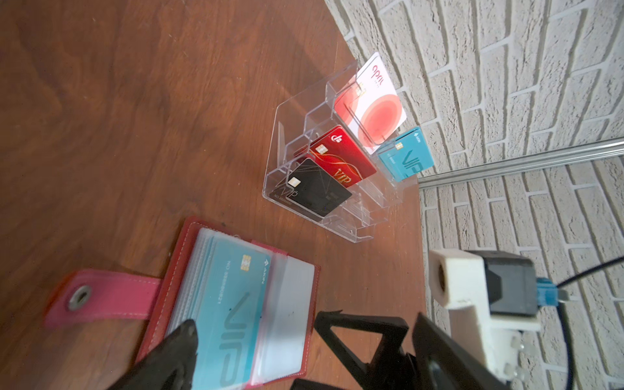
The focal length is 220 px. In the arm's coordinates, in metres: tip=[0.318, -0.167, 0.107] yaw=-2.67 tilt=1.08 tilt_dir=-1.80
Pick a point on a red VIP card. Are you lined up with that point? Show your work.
Red VIP card: pixel (336, 153)
Where the gripper would land if it went straight down: (209, 310)
Offset right in the picture ≈ 0.093 m
Offset up in the picture ≈ 0.127 m
Picture right, in the arm's axes = (cos(yaw), sin(yaw)) = (cos(-2.67), sin(-2.67)) = (-0.891, -0.454)
Picture up, in the arm's axes = (-sin(yaw), cos(yaw)) = (0.454, -0.891)
Move = offset right × picture right + offset up × picture up = 0.093 × (-0.891, -0.454) + 0.127 × (0.454, -0.891) = (-0.025, -0.155) m
Goal = tip + move = (0.318, -0.167) + (-0.025, -0.155) = (0.293, -0.322) m
Distance to move = √((-0.025)² + (-0.155)²) = 0.157 m
Lined up (within 0.02 m)? 0.157 ≥ 0.02, so no
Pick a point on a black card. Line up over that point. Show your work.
Black card: pixel (319, 192)
Where the gripper would land if it went straight down: (209, 310)
Offset right in the picture ≈ 0.099 m
Offset up in the picture ≈ 0.095 m
Picture right, in the arm's axes = (cos(yaw), sin(yaw)) = (cos(-2.67), sin(-2.67)) = (-0.891, -0.454)
Picture up, in the arm's axes = (-sin(yaw), cos(yaw)) = (0.454, -0.891)
Move = offset right × picture right + offset up × picture up = 0.099 × (-0.891, -0.454) + 0.095 × (0.454, -0.891) = (-0.045, -0.130) m
Goal = tip + move = (0.318, -0.167) + (-0.045, -0.130) = (0.273, -0.297) m
Distance to move = √((-0.045)² + (-0.130)²) = 0.138 m
Lined up before moving (within 0.02 m)? 0.138 ≥ 0.02, so no
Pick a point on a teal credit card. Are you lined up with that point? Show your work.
Teal credit card: pixel (404, 155)
Where the gripper would land if it went straight down: (209, 310)
Offset right in the picture ≈ 0.203 m
Offset up in the picture ≈ 0.158 m
Picture right, in the arm's axes = (cos(yaw), sin(yaw)) = (cos(-2.67), sin(-2.67)) = (-0.891, -0.454)
Picture up, in the arm's axes = (-sin(yaw), cos(yaw)) = (0.454, -0.891)
Move = offset right × picture right + offset up × picture up = 0.203 × (-0.891, -0.454) + 0.158 × (0.454, -0.891) = (-0.109, -0.233) m
Goal = tip + move = (0.318, -0.167) + (-0.109, -0.233) = (0.209, -0.400) m
Distance to move = √((-0.109)² + (-0.233)²) = 0.257 m
Lined up (within 0.02 m)? 0.257 ≥ 0.02, so no
